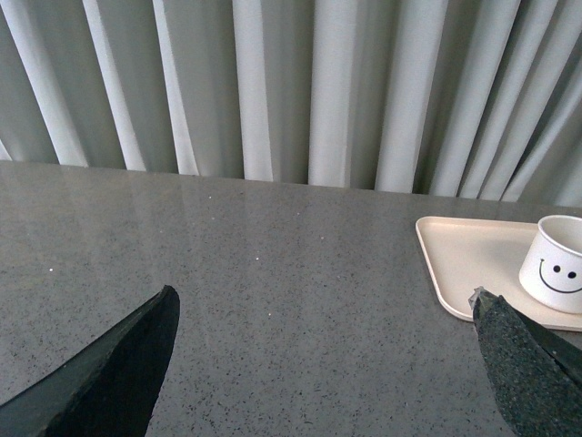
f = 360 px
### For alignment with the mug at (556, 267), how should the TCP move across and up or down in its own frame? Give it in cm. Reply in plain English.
Go 29.0 cm to the right and 17.4 cm down.

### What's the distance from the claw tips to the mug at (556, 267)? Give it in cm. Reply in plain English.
Close to 41.9 cm.

